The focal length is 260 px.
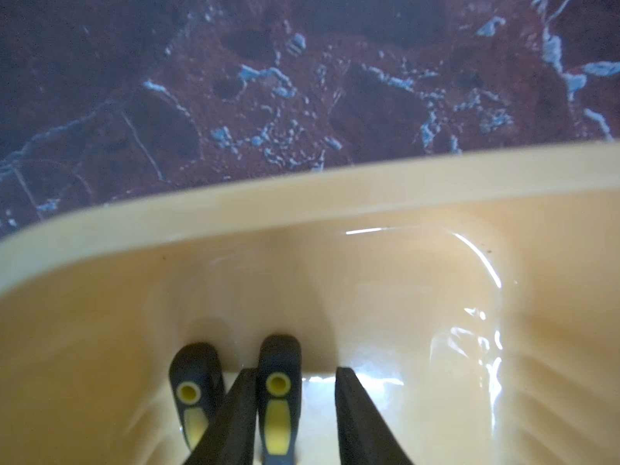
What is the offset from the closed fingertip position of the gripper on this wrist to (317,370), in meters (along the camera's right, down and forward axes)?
(0.008, 0.001, 0.008)

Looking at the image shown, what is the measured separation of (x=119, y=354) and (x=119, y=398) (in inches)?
0.50

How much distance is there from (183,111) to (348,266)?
80 millimetres

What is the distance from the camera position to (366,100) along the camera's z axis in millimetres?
95

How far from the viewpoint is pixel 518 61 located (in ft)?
0.319

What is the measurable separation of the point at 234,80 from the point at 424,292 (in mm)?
101

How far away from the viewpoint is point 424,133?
98 millimetres

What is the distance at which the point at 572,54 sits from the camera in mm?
98

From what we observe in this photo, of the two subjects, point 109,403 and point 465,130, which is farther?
point 465,130

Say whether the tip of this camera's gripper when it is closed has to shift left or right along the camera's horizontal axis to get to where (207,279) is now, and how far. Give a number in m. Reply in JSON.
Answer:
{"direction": "left", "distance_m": 0.033}

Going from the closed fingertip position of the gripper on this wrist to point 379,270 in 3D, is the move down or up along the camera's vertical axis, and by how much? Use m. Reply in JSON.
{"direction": "up", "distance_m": 0.037}

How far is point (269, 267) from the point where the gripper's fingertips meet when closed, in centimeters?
3.9

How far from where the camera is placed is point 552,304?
9.1cm

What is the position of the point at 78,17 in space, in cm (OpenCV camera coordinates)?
(-7.8, -6.8, 8.3)

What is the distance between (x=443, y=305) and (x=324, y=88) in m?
0.088

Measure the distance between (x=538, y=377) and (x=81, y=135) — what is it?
18.5 centimetres

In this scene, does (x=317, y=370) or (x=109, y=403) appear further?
(x=317, y=370)

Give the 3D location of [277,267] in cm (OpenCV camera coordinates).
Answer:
(-1.2, 1.2, 9.6)

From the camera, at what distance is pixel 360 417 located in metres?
0.070

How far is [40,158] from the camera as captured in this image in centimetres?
8.8

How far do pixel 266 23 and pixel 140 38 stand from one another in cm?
4.4

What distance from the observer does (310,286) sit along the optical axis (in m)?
0.098

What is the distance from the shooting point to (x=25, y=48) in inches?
3.27

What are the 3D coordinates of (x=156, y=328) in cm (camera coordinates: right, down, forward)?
(-5.6, 3.3, 9.2)
